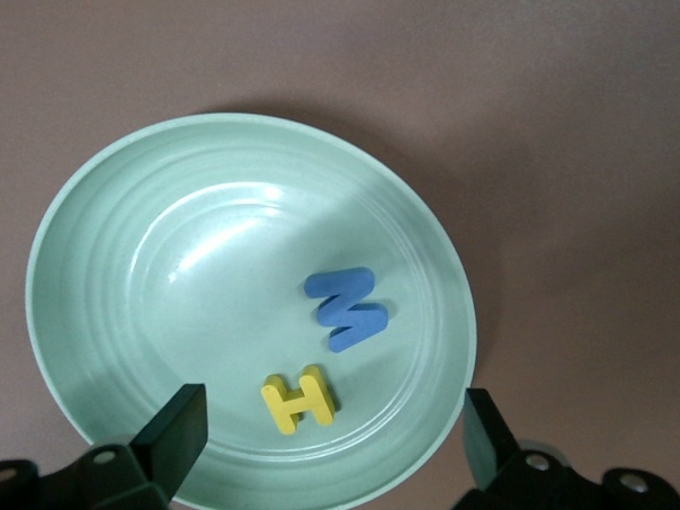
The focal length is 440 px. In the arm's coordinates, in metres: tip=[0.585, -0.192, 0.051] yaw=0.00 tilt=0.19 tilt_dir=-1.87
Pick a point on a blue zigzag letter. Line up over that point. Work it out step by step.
Blue zigzag letter: at (358, 321)
Spot straight below the gripper: (347, 348)
Gap right in the image ≈ 0.006 m
Gap up in the image ≈ 0.014 m
Image right, in the arm's axes = (cos(yaw), sin(yaw)) = (cos(0.00), sin(0.00)) = (1.000, 0.000)
Image up, in the arm's axes = (-sin(yaw), cos(yaw)) = (0.000, 1.000)
Move = gap right × image right + gap up × image up = 0.006 × (1.000, 0.000) + 0.014 × (0.000, 1.000) = (0.006, 0.014) m
Goal = tip + move = (0.585, -0.192) + (0.006, 0.014) = (0.591, -0.178) m
Distance to move = √(0.006² + 0.014²) = 0.015 m
Lined up already (within 0.02 m)? 0.015 < 0.02, so yes
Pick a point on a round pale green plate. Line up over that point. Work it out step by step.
Round pale green plate: at (178, 245)
Spot straight below the gripper: (347, 348)
Gap right in the image ≈ -0.079 m
Gap up in the image ≈ 0.050 m
Image right, in the arm's axes = (cos(yaw), sin(yaw)) = (cos(0.00), sin(0.00)) = (1.000, 0.000)
Image up, in the arm's axes = (-sin(yaw), cos(yaw)) = (0.000, 1.000)
Move = gap right × image right + gap up × image up = -0.079 × (1.000, 0.000) + 0.050 × (0.000, 1.000) = (-0.079, 0.050) m
Goal = tip + move = (0.585, -0.192) + (-0.079, 0.050) = (0.506, -0.142) m
Distance to move = √((-0.079)² + 0.050²) = 0.093 m
Lined up already (within 0.02 m)? 0.093 ≥ 0.02, so no
